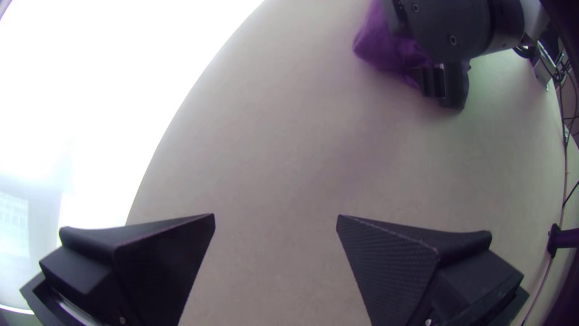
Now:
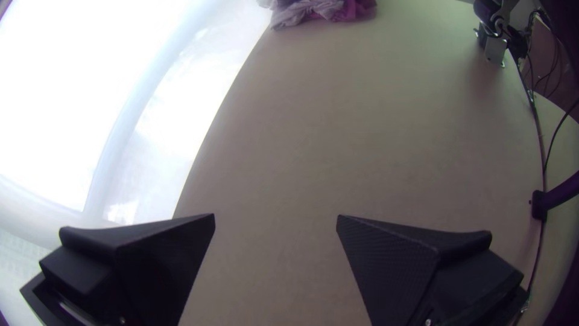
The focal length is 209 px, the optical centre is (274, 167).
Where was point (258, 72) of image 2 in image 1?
[286, 6]
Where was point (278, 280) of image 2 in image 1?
[282, 268]
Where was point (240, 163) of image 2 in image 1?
[249, 103]
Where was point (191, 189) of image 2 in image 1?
[179, 129]
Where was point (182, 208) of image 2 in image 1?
[164, 152]
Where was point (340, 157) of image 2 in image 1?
[387, 120]
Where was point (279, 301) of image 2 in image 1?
[278, 295]
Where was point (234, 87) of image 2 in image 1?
[253, 17]
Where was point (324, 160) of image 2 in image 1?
[367, 120]
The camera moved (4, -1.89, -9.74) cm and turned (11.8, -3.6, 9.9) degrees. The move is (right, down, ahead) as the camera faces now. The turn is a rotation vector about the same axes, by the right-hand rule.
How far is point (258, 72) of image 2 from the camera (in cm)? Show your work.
Same point in image 1: (286, 6)
Lens distortion: too large to triangulate
Depth by eye ~ 51.8 cm
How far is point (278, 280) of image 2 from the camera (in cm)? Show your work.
Same point in image 1: (282, 268)
Lens distortion: too large to triangulate
Depth by eye ~ 29.3 cm
